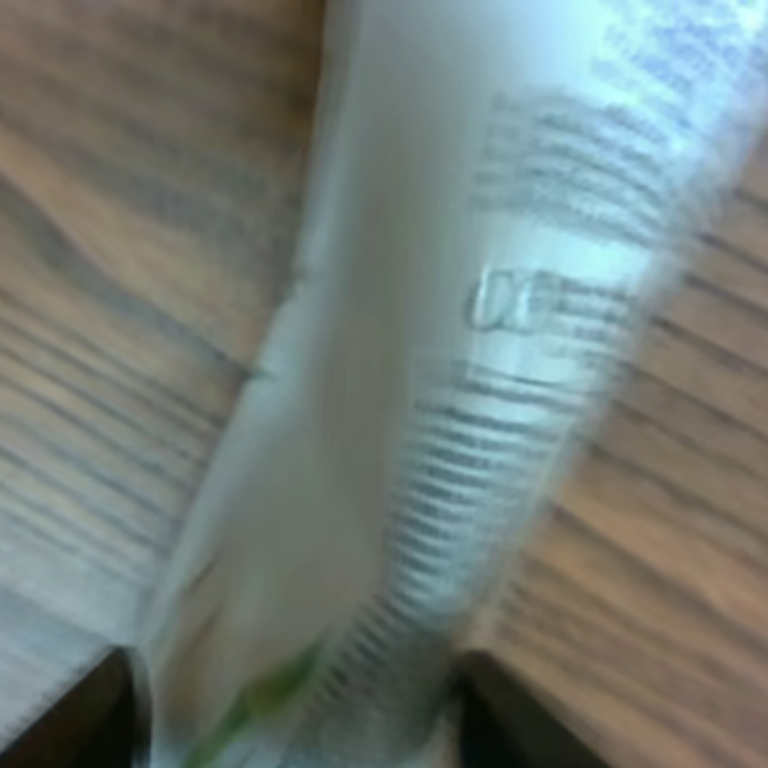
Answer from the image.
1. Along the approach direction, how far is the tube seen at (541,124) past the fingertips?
3.5 cm
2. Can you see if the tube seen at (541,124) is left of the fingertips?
nope
